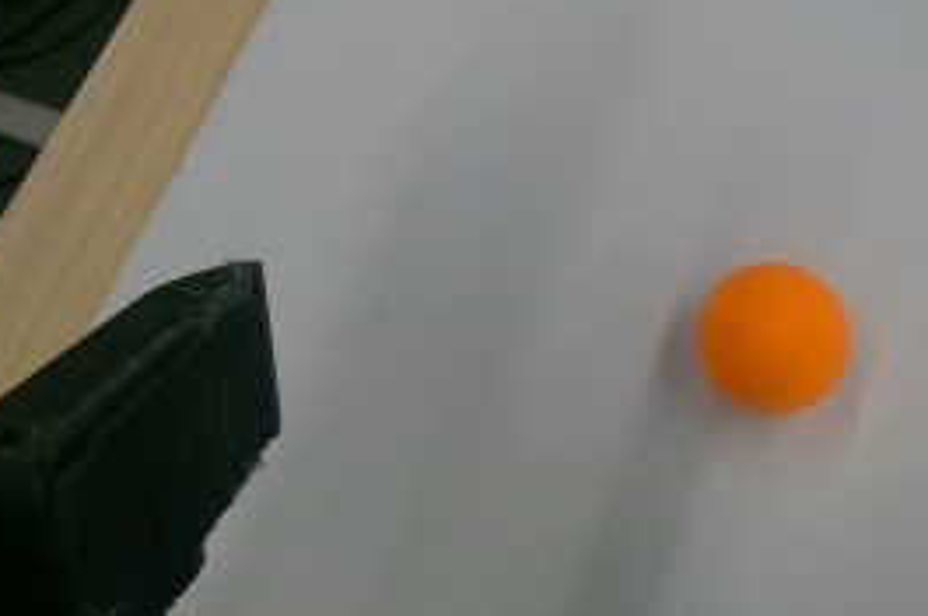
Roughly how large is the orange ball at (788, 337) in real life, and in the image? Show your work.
True span: about 3.9 cm
Opposite edges: (698, 337), (849, 337)
Span in the image = 849 - 698 = 151 px
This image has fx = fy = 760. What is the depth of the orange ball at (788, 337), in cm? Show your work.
Depth = focal length * true span / span in the image = 760 * 3.9 / 151 = 19.6 cm
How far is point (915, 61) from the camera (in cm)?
24.8
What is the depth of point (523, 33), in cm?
28.8
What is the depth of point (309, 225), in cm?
28.2
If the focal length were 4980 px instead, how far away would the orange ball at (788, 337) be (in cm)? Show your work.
Depth = focal length * true span / span in the image = 4980 * 3.9 / 151 = 128.6 cm
